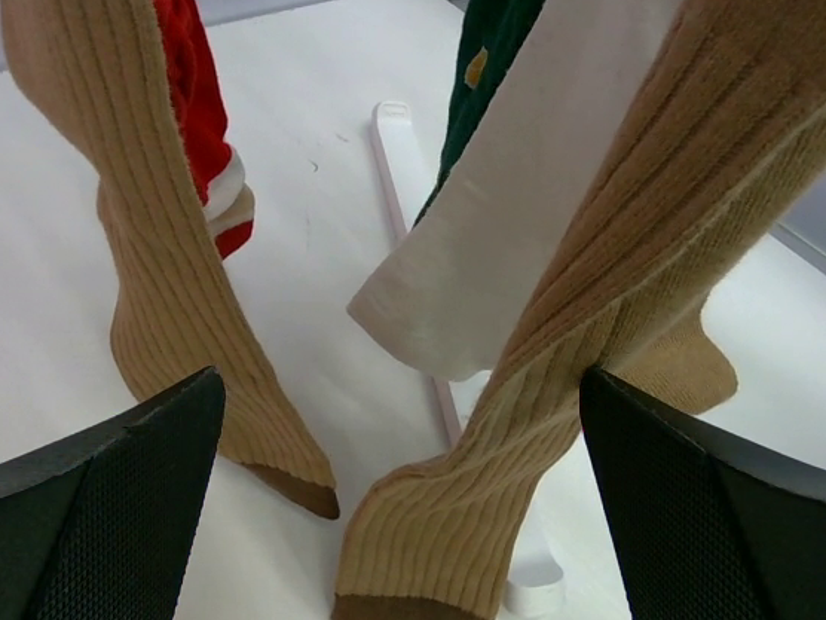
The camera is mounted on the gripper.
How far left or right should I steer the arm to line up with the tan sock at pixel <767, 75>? right: 56 millimeters
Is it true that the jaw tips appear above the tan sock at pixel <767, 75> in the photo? no
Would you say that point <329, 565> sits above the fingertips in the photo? no
